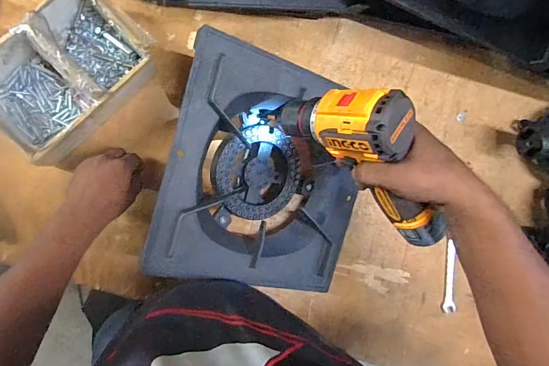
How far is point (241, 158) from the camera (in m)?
0.467
